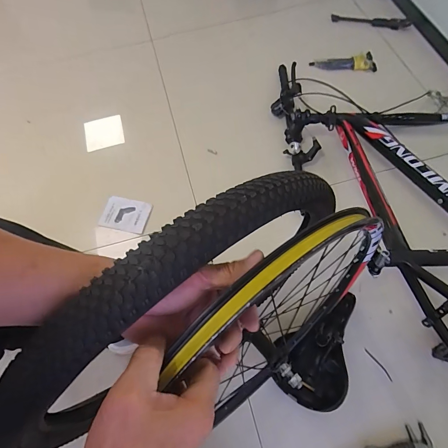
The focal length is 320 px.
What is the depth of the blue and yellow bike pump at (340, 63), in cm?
102.2
